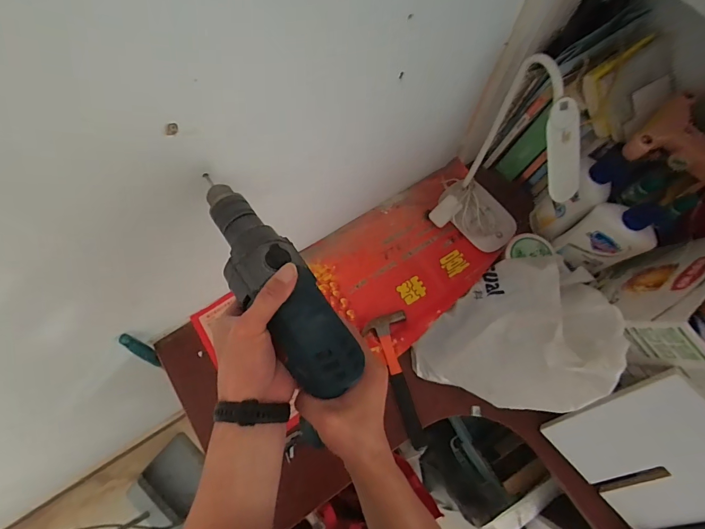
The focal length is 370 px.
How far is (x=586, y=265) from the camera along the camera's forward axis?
0.668m

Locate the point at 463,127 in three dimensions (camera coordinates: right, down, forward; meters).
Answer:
(0.217, -0.266, 0.714)

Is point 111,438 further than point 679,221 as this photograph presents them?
Yes

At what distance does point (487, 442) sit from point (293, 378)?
0.845 metres

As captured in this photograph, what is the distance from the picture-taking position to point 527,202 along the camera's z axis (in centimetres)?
79.3

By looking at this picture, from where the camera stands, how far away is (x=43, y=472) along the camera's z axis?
125.1 centimetres

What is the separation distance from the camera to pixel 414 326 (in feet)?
2.272

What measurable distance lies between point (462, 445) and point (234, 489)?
39.52 inches

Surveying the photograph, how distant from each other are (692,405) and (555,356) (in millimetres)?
180

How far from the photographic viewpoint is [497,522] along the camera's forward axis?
974 mm

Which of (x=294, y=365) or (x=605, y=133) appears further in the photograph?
(x=605, y=133)

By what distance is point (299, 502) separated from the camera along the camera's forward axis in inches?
24.42

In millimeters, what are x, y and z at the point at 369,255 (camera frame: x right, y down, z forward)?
(34, -19, 749)

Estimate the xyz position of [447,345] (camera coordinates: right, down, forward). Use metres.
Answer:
(0.160, 0.137, 0.619)

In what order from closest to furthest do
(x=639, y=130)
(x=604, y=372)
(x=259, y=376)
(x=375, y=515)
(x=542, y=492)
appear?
1. (x=259, y=376)
2. (x=375, y=515)
3. (x=604, y=372)
4. (x=639, y=130)
5. (x=542, y=492)

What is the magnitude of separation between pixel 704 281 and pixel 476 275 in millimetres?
320

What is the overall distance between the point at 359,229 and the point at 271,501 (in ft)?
1.761

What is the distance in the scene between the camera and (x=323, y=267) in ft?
2.459

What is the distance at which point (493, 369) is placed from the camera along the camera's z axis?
0.550m

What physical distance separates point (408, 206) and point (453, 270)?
0.166 m

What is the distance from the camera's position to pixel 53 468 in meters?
1.264

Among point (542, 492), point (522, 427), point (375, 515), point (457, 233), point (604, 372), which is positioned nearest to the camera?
point (375, 515)
